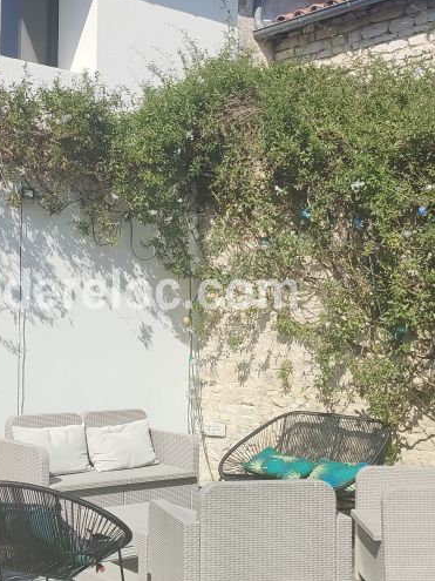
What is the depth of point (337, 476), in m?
5.941
